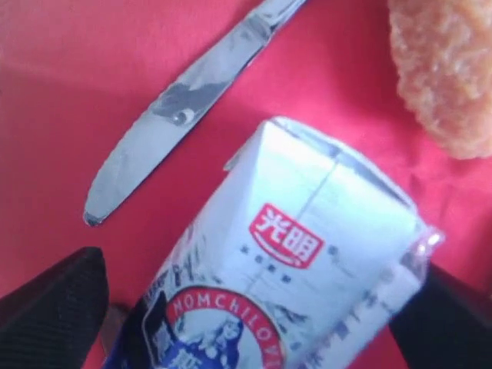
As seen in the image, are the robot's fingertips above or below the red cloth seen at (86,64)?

The robot's fingertips appear below the red cloth seen at (86,64) in the image.

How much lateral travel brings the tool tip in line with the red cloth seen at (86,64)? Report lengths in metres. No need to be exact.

Best guess: 0.06 m to the left.

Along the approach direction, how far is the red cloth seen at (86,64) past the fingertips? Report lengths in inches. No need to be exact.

About 2 in along the axis.

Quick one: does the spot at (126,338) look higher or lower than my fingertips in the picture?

The spot at (126,338) is lower in the picture.

